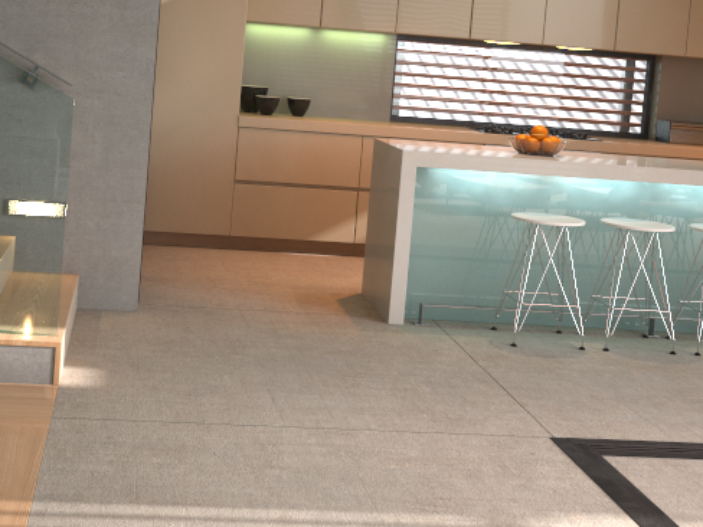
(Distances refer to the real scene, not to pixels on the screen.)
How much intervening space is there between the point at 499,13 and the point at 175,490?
18.3ft

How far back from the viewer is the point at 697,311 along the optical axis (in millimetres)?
7086

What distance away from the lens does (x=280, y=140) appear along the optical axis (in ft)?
27.6

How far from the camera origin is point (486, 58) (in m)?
9.34

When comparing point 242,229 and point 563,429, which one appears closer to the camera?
point 563,429

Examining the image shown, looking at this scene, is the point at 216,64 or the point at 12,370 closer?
the point at 12,370

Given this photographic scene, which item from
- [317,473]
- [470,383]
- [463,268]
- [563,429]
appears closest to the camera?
[317,473]

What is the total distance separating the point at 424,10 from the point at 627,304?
8.97ft

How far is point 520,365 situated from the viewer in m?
6.01

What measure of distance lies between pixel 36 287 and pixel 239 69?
362cm

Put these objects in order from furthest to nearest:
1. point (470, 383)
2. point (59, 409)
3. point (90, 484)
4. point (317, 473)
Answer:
1. point (470, 383)
2. point (59, 409)
3. point (317, 473)
4. point (90, 484)

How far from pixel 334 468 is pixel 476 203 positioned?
274 centimetres

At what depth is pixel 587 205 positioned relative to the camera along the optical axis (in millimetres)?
6875

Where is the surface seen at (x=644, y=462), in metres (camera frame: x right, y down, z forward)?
(1.06, 0.71, 4.77)

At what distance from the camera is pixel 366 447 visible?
4580 mm

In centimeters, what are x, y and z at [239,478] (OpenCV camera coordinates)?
(-36, 68, 414)

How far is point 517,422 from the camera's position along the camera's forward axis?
5060mm

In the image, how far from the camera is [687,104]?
374 inches

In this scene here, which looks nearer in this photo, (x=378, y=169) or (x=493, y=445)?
(x=493, y=445)

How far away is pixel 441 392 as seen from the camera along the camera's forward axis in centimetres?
540

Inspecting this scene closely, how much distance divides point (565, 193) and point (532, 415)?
1.97 meters

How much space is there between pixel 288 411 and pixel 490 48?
16.6 ft

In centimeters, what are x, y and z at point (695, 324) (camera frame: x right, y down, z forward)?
(187, 32, 710)
